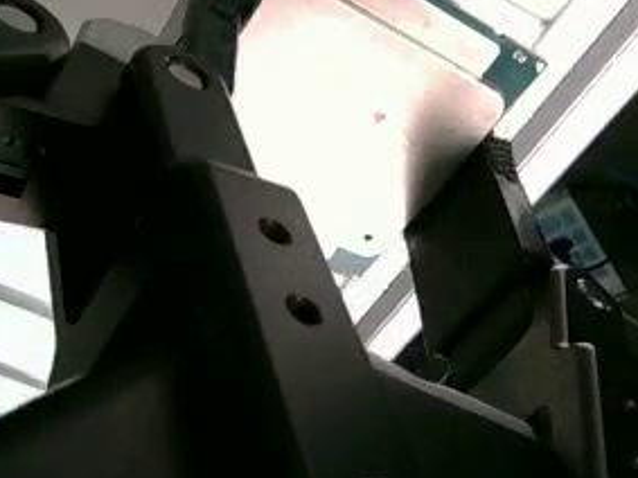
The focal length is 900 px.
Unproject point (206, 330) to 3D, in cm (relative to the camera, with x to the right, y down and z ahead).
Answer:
(-1.0, 0.8, 8.1)

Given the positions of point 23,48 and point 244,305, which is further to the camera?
point 23,48

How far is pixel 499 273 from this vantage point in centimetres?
14.1

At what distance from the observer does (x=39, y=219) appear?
0.11 m

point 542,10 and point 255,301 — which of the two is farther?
point 542,10

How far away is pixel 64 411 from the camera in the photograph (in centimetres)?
7.2

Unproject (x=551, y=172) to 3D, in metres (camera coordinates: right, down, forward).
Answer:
(0.074, -0.021, 0.291)

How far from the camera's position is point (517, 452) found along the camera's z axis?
0.10 meters

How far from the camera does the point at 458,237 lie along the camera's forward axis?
15.3cm

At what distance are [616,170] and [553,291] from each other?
1207 mm

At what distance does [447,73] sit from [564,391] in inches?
2.29

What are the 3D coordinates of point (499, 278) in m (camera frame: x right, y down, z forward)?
(0.028, 0.006, 0.140)

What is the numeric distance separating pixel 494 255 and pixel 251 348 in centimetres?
7.6

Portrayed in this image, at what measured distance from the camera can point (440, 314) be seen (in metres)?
0.15

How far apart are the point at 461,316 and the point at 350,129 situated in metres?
0.04

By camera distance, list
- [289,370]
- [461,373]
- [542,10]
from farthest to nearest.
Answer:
[542,10] → [461,373] → [289,370]

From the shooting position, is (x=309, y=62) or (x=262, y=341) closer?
(x=262, y=341)

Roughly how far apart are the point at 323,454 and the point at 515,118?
227 millimetres

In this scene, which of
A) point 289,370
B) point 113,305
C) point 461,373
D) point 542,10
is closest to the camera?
point 289,370

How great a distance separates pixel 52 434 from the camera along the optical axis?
69 mm

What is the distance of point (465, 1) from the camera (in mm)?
257

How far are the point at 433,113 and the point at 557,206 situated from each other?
1.20m

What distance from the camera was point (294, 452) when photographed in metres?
0.07
